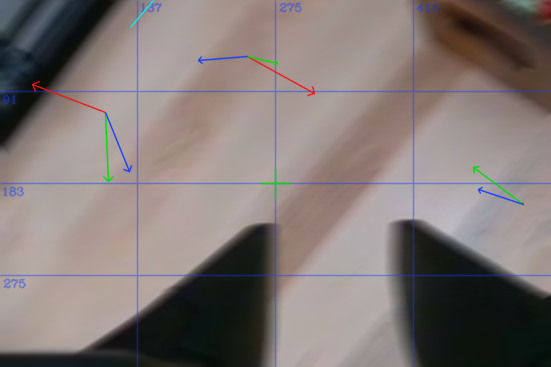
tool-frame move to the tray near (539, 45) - 76 millimetres right, 26 millimetres up, 93 millimetres forward.
